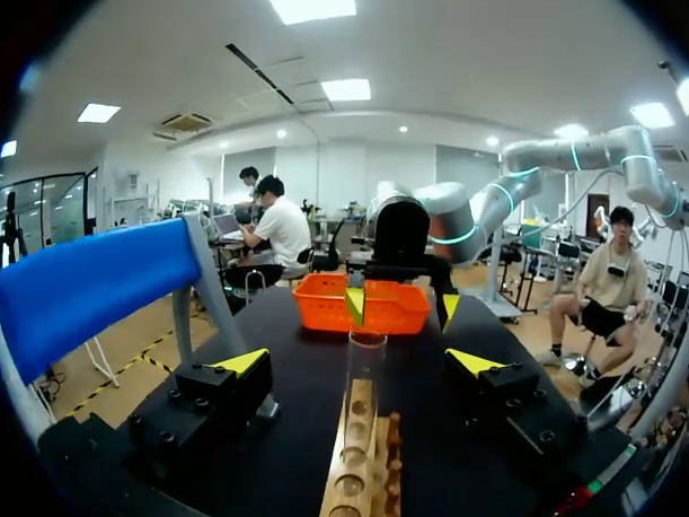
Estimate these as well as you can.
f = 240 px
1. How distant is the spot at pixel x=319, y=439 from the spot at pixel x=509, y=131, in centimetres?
454.1
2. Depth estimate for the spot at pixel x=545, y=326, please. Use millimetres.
1718
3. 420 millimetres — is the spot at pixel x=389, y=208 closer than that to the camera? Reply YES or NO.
YES.
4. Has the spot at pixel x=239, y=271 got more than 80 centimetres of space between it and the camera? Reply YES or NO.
YES.
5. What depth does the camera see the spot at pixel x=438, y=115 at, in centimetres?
306.5
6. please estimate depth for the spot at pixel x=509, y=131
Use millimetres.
2910
